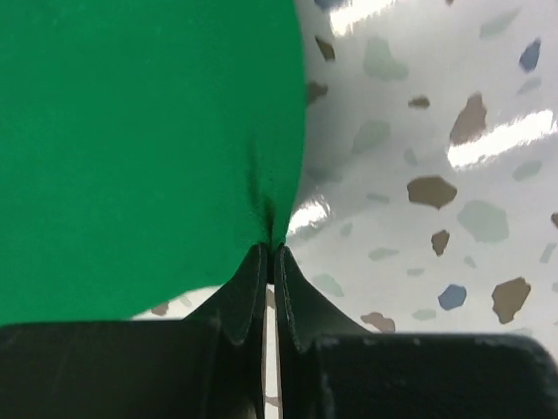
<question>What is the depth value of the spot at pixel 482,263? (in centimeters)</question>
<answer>18.6</answer>
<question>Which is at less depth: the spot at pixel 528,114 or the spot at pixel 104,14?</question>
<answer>spot at pixel 528,114</answer>
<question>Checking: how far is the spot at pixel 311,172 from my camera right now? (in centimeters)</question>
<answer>19.4</answer>
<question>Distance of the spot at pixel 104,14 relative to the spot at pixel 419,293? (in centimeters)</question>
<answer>20.9</answer>
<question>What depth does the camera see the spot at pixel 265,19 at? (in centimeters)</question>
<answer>17.0</answer>
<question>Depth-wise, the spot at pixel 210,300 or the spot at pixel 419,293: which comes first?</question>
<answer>spot at pixel 210,300</answer>
